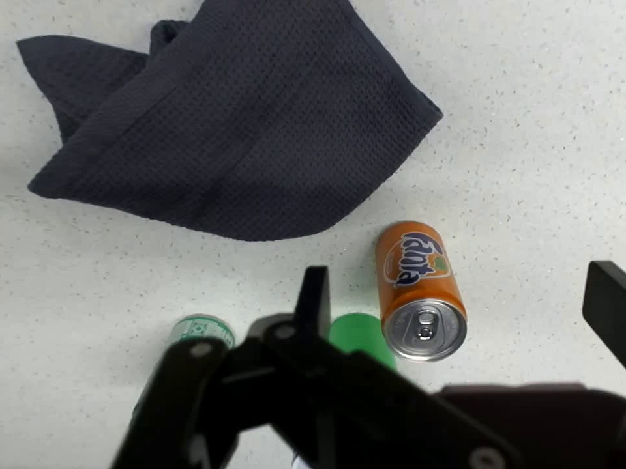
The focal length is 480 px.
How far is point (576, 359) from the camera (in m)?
0.463
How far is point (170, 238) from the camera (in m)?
0.391
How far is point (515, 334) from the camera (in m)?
0.446
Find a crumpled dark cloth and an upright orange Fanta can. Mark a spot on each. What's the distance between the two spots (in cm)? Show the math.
Crumpled dark cloth: pixel (239, 130), depth ≈ 29.9 cm
Upright orange Fanta can: pixel (413, 268), depth ≈ 32.8 cm
Gap in the image plane ≈ 14.2 cm
Depth gap = 32.8 − 29.9 = 2.9 cm
Distance = √(gap in the image plane² + depth gap²) = √(14.2² + 2.9²) = 14.5 cm
